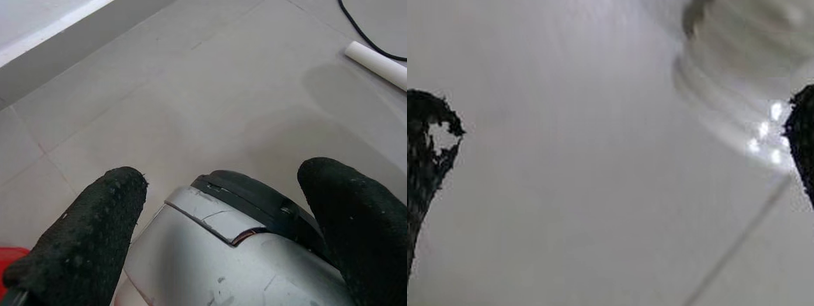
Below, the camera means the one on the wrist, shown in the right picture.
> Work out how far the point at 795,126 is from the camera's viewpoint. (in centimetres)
10.2
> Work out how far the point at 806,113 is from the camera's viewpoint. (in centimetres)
9.7
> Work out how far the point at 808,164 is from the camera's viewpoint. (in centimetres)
9.7
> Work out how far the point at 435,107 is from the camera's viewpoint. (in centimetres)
9.3
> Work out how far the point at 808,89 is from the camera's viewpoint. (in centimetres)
9.9
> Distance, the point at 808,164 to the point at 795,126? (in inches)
0.3
